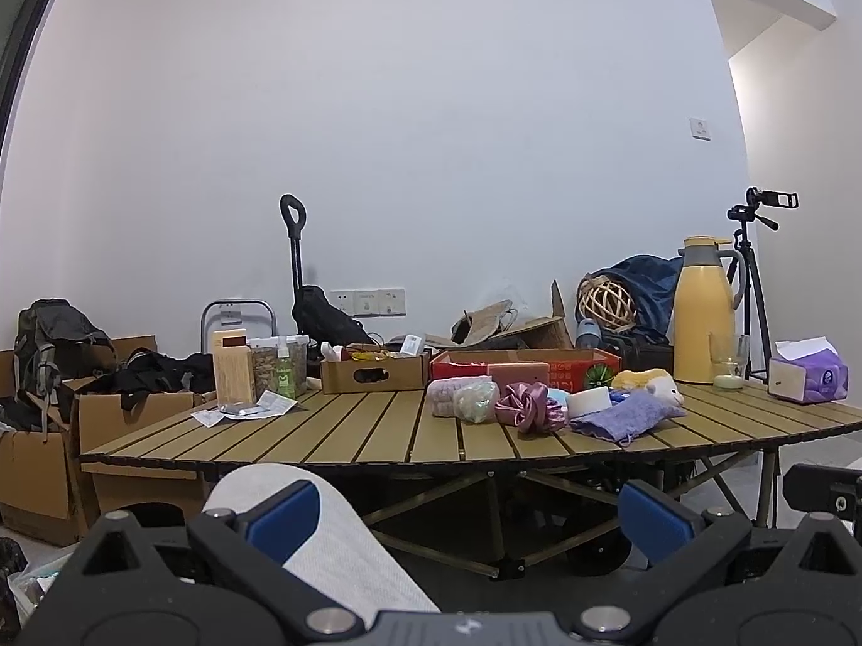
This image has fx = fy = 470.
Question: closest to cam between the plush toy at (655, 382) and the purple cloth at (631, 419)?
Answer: The purple cloth

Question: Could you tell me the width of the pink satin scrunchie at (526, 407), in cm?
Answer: 6.0 centimeters

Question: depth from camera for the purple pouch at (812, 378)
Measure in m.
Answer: 0.611 meters

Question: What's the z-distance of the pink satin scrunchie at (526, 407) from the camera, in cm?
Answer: 55.1 centimeters

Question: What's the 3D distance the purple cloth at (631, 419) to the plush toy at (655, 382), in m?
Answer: 0.146 meters

